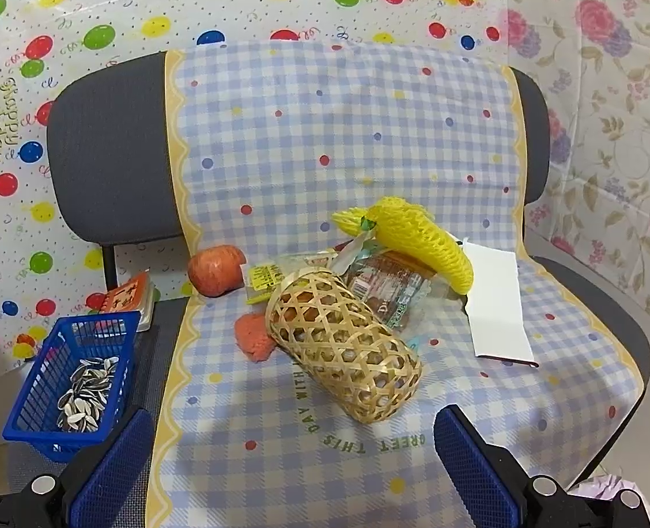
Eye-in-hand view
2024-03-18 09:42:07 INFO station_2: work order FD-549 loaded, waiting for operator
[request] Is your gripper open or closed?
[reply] The gripper is open.
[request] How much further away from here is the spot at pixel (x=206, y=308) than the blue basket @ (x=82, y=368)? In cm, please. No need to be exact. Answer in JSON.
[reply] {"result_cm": 14}
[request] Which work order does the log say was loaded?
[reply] FD-549
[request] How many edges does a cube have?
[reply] 12 edges
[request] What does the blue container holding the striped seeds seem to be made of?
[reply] Plastic
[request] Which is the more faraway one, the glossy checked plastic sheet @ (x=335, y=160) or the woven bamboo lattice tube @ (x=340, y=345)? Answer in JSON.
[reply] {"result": "glossy checked plastic sheet"}
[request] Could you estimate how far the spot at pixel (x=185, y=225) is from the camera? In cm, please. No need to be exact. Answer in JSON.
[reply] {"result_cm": 47}
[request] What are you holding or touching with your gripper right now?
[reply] The gripper isn't holding or touching anything.
